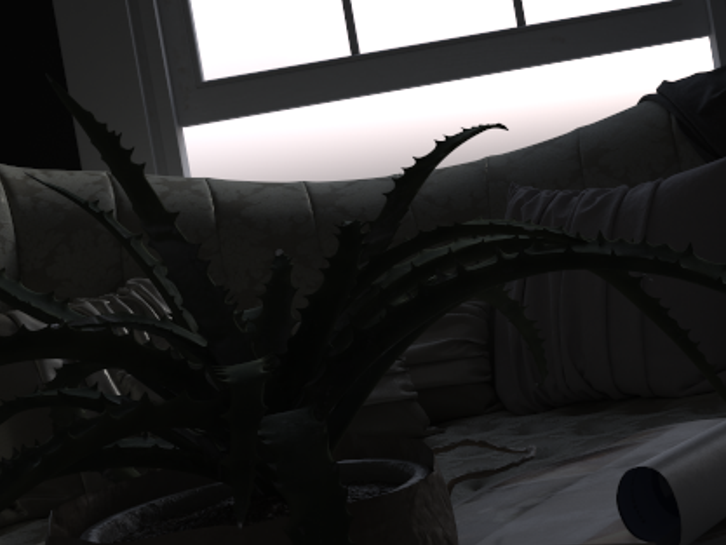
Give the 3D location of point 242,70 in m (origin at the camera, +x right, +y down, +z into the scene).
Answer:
(-0.30, -0.51, 3.93)

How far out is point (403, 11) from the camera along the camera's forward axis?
390 centimetres

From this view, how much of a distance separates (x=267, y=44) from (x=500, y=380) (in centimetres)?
128

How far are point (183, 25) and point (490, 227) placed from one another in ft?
10.8

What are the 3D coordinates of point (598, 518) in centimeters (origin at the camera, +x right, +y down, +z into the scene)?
(15, 15, 96)

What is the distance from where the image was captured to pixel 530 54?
3850 mm

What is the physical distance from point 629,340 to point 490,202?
23.1 inches

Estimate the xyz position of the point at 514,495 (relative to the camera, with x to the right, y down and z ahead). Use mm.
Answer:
(107, 157, 1094)

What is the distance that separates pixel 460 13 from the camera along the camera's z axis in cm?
389

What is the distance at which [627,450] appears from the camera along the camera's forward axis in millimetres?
1151

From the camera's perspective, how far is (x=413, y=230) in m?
3.28

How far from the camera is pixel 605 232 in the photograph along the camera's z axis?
9.53ft

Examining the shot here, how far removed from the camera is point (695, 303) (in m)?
2.81

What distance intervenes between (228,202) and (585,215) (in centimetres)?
82

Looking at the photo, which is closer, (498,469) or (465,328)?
(498,469)

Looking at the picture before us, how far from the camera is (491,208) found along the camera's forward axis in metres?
3.28

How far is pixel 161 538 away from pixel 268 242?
2.65 m

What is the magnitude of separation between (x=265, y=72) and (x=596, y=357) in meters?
1.42

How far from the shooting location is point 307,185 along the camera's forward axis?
3.43m
